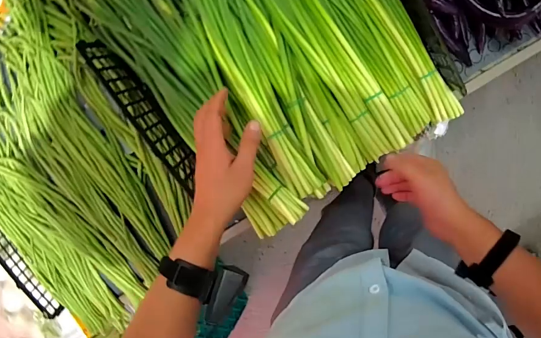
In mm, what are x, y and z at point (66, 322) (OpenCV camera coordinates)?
(-588, 416, 888)

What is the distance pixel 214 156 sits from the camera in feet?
1.379

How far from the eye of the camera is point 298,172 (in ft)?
1.665

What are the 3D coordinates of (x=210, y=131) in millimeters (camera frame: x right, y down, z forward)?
(-69, -43, 428)

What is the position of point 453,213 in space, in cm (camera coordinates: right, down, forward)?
(20.8, 4.9, 39.2)

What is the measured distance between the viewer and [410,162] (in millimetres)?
456

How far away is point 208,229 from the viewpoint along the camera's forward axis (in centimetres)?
41.5

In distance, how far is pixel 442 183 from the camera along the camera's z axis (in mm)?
424

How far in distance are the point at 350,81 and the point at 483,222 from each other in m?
0.265

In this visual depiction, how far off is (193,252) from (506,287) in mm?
351

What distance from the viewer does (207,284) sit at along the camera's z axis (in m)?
0.418

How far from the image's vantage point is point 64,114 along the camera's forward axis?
0.607 metres

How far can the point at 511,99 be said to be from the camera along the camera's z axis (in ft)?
3.764

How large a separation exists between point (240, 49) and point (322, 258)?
15.27 inches

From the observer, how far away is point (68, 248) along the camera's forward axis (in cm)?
71.8
